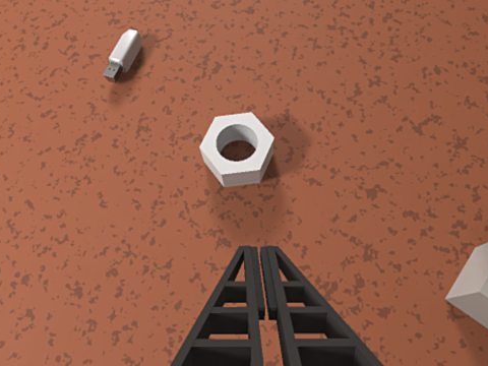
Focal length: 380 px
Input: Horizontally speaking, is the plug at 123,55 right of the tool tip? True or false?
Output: False.
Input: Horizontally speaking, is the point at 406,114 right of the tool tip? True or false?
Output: True.
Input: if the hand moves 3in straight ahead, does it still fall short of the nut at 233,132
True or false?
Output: True.
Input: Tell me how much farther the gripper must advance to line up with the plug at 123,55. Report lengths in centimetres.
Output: 17.1
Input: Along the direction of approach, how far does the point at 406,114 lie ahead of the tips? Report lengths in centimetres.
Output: 13.7
